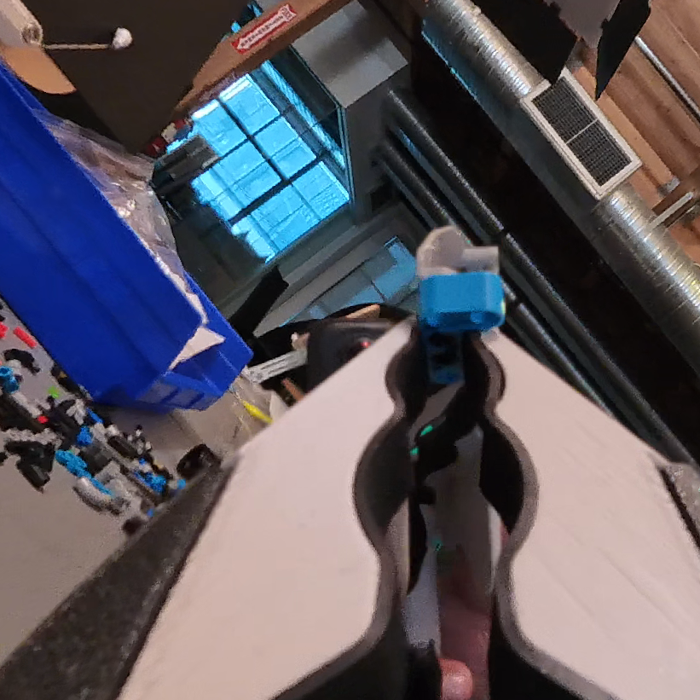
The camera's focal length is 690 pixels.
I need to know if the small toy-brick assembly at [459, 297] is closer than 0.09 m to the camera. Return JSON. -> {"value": false}
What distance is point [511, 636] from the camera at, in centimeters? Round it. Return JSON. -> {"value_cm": 7}
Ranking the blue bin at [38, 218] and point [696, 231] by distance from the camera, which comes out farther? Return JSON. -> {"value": "point [696, 231]"}
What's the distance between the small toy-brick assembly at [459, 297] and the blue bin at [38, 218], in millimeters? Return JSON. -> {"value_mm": 490}
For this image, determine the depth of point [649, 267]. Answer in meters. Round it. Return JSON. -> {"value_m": 3.66}
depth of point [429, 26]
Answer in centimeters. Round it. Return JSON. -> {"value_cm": 408}
